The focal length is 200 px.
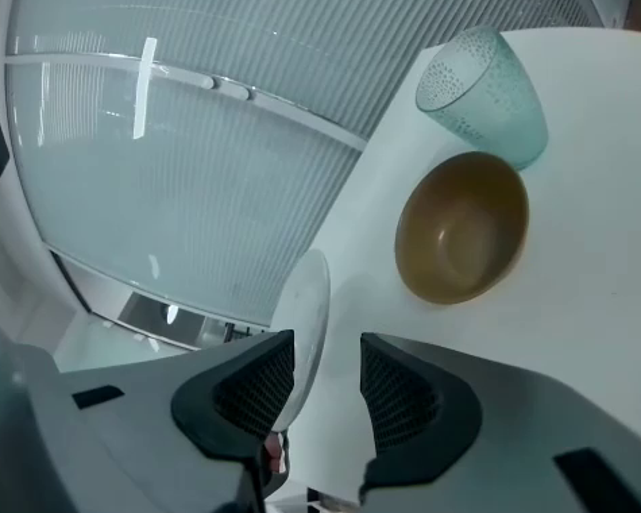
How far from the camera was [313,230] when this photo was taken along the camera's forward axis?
2.473 feet

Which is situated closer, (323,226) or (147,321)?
(323,226)

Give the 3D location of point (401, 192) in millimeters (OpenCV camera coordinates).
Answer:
(124, -96, 287)

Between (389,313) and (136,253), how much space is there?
3.743 ft

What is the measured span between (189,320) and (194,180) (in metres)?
2.108

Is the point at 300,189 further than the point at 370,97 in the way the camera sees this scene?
Yes

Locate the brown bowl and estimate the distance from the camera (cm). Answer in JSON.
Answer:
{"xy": [462, 227], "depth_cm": 17.1}

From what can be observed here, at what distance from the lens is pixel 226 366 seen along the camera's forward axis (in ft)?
0.227

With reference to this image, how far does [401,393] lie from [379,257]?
0.793ft

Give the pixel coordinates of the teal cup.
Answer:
(482, 97)

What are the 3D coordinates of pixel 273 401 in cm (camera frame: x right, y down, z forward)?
(-2.4, 7.5, 9.4)

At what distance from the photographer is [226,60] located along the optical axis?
352mm

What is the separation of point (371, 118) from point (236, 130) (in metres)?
0.388

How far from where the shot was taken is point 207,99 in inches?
16.61

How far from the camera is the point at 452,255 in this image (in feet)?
0.579

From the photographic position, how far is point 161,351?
5.307 ft

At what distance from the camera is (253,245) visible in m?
0.799

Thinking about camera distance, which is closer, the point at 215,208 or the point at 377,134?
the point at 377,134

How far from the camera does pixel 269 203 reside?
26.32 inches
